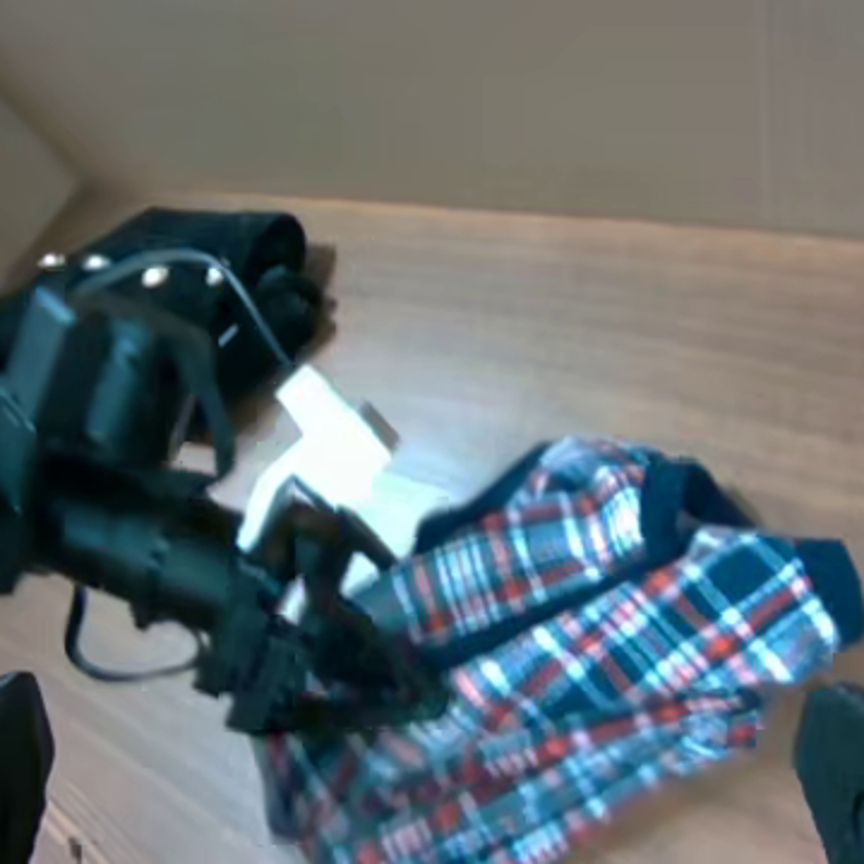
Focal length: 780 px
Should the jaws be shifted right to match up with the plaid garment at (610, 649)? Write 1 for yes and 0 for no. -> 1
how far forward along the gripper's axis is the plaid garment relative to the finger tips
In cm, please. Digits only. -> 19.1
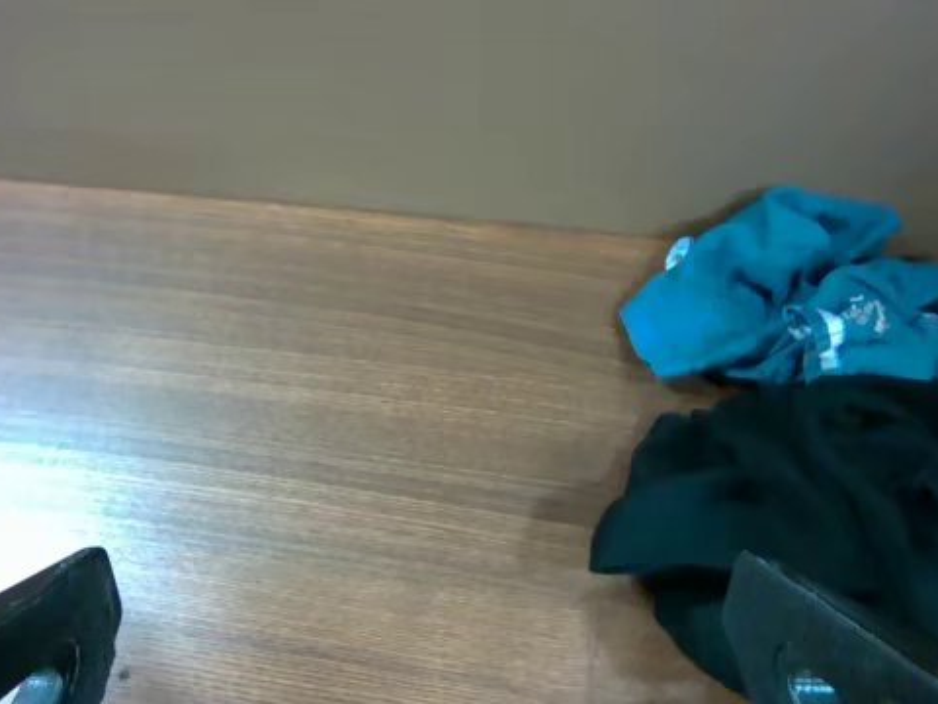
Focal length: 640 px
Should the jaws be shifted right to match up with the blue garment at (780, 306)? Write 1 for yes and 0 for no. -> 1
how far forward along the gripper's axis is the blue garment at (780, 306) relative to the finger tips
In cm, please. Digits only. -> 34.6
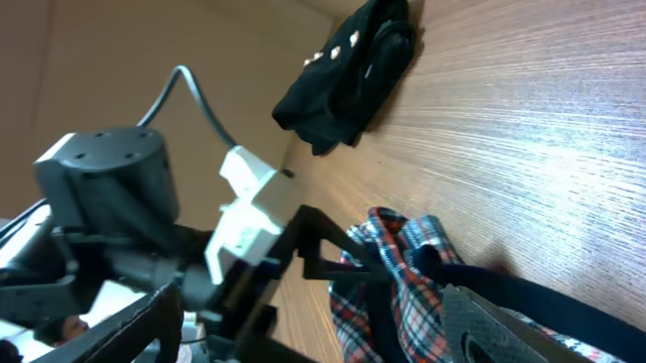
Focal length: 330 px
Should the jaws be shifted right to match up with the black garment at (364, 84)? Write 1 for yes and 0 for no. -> 1
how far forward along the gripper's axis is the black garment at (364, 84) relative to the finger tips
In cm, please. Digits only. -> 41.0
